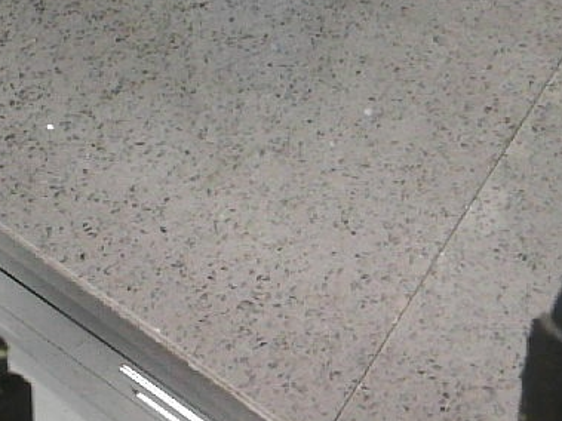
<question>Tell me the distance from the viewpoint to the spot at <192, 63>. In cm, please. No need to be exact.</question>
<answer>Around 35 centimeters</answer>
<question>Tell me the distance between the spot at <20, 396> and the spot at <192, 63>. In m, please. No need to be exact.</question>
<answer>Around 0.26 meters</answer>
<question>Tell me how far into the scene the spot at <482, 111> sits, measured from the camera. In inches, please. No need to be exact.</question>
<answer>Around 14 inches</answer>
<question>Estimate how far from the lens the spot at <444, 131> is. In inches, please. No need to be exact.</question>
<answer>Around 13 inches</answer>
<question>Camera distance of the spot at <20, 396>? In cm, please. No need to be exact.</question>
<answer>Around 11 centimeters</answer>
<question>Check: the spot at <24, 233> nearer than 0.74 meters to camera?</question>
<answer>Yes</answer>
